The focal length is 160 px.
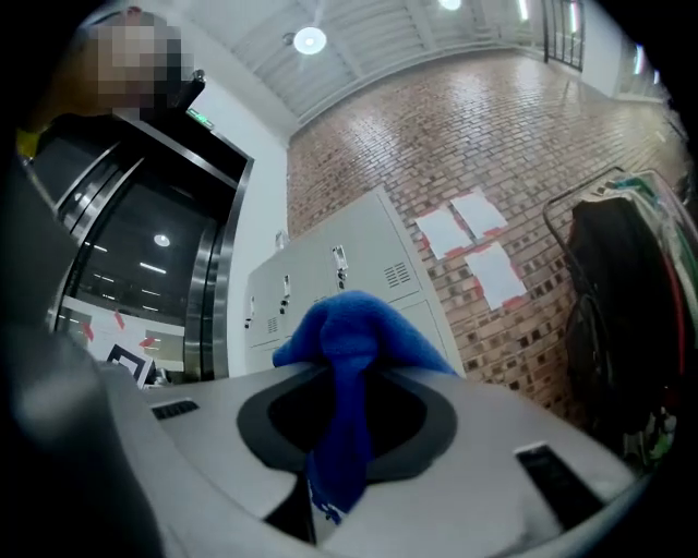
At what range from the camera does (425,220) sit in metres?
0.909

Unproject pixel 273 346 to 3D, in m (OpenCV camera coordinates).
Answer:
(-0.334, 0.306, 0.648)

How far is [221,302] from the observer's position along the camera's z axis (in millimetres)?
721

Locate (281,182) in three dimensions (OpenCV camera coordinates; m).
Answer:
(-0.873, -1.203, 1.865)

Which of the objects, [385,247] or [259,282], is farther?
[259,282]

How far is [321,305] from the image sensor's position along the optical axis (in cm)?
10.0

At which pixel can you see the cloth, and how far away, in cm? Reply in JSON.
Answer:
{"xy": [347, 340], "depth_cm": 9.4}

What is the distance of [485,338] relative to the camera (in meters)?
0.609

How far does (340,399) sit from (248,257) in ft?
3.831

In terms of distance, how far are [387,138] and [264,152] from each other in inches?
65.86

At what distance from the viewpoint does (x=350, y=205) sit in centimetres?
65.4

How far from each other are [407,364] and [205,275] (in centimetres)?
120.7

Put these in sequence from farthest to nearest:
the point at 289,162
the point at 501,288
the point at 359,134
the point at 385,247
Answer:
the point at 289,162 > the point at 359,134 > the point at 501,288 > the point at 385,247

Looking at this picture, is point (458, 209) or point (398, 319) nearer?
point (398, 319)

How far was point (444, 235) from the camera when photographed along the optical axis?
83.3cm

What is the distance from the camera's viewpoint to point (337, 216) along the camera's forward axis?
26.52 inches

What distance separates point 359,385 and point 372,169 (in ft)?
5.010

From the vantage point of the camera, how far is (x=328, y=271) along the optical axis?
0.610m
